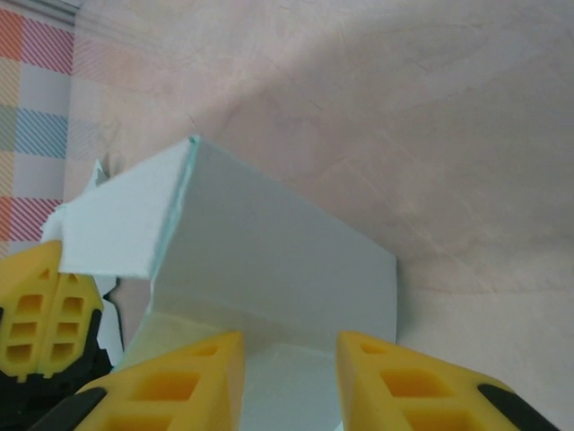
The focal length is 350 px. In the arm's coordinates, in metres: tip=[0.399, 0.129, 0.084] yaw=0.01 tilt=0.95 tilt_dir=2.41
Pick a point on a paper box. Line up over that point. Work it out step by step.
Paper box: pixel (234, 251)
Spot straight below the gripper: (417, 316)
Error right in the image ≈ -0.008 m
Error up in the image ≈ 0.026 m
Image right, in the arm's axes = (cos(yaw), sin(yaw)) = (cos(0.01), sin(0.01)) = (1.000, 0.010)
Image up, in the arm's axes = (-sin(yaw), cos(yaw)) = (-0.010, 1.000)
Move = error right * image right + error up * image up = -0.008 * (1.000, 0.010) + 0.026 * (-0.010, 1.000) = (-0.008, 0.026) m
New position = tip + move = (0.399, 0.129) + (-0.008, 0.026) = (0.391, 0.155) m
Length of the move = sqrt((-0.008)^2 + 0.026^2) = 0.027 m
Lined up before the move (within 0.02 m)? 0.027 >= 0.02, so no
